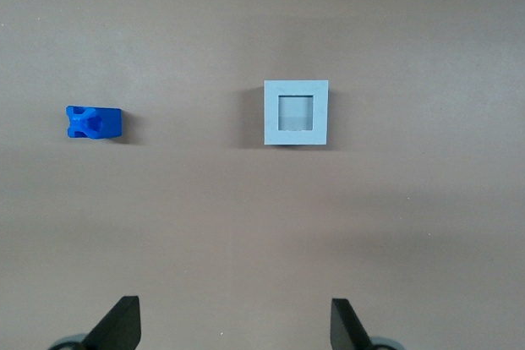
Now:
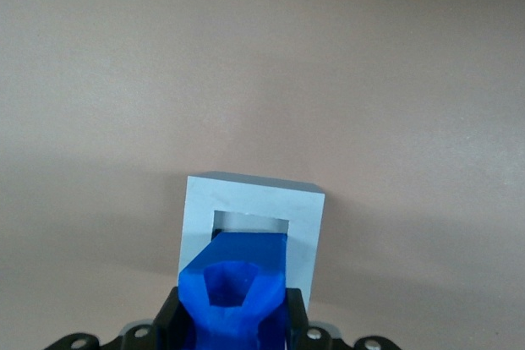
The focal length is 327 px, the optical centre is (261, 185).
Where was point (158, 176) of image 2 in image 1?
[235, 94]
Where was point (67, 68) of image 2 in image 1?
[175, 40]
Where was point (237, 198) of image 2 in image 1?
[288, 87]
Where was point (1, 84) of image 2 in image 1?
[139, 54]
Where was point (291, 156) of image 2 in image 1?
[305, 72]
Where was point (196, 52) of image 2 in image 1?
[247, 21]
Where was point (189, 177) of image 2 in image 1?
[265, 81]
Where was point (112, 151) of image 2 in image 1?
[207, 84]
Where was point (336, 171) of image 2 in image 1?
[330, 77]
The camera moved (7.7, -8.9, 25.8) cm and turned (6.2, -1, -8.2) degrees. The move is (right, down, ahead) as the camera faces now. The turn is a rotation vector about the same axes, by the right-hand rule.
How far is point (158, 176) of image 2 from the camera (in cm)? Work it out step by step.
In image 1: (235, 94)
Lens distortion: small
With the camera's turn undone = (235, 94) rotated by (-6.2, 1, 8.2) degrees = (252, 129)
Shift in x = 252 - 158 = 94 px
Pixels from centre = 252 - 261 = -9 px
Depth = (focal length * move right - pixels from centre * move ahead) / shift = (327 * 7.7 - (-9) * 25.8) / 94 = (2517.9 - (-232.2)) / 94 = 2750.1 / 94 = 29.3 cm
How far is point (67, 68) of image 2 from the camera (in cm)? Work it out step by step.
In image 1: (175, 40)
Lens distortion: small
With the camera's turn undone = (175, 40) rotated by (-6.2, 1, 8.2) degrees = (203, 71)
Shift in x = 203 - 67 = 136 px
Pixels from centre = 203 - 261 = -58 px
Depth = (focal length * move right - pixels from centre * move ahead) / shift = (327 * 7.7 - (-58) * 25.8) / 136 = (2517.9 - (-1496.4)) / 136 = 4014.3 / 136 = 29.5 cm
